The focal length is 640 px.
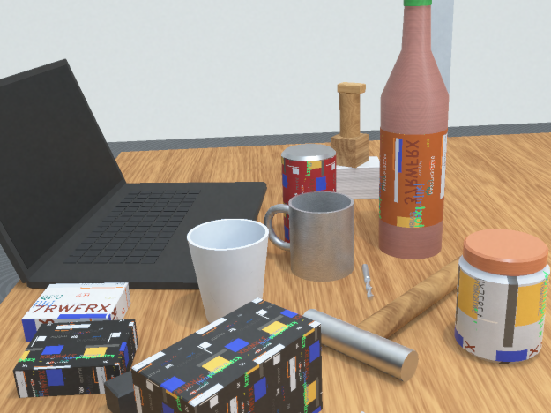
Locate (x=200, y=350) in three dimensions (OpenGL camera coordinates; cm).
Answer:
(-5.2, -10.0, -44.3)

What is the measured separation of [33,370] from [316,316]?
9.66 inches

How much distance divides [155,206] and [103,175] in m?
0.11

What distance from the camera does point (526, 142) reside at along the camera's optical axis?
121.6cm

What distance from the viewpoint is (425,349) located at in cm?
57.1

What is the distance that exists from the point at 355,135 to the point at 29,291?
493 millimetres

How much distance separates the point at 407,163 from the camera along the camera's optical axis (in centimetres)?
71.1

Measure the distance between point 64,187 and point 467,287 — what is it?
21.65 inches

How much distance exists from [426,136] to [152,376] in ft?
1.37

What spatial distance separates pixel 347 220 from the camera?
693 mm

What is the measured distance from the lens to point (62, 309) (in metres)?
0.62

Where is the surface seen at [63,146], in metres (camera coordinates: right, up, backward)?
(-0.294, 0.083, -0.883)

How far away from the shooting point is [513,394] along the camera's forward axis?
1.667 feet

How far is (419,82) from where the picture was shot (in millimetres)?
686

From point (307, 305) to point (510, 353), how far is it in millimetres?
204

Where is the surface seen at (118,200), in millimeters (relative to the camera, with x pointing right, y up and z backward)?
(-236, 9, -955)

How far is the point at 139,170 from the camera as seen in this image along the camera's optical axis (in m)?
1.14

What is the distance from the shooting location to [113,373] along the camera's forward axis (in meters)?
0.52
